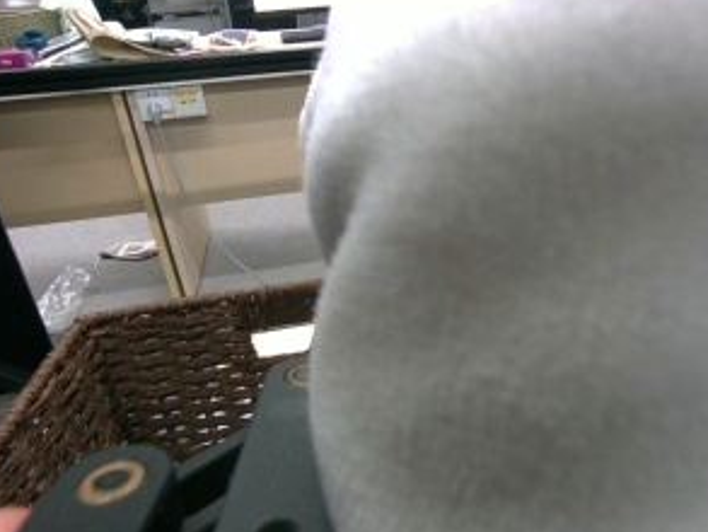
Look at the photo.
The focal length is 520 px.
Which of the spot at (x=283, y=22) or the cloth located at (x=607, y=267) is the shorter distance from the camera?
The cloth located at (x=607, y=267)
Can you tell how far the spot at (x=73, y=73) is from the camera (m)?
About 0.962 m
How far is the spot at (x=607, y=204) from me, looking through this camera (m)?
About 0.046 m
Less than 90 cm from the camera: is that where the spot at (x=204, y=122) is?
Nope
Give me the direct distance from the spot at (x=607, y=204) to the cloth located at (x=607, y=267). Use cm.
About 0.6 cm
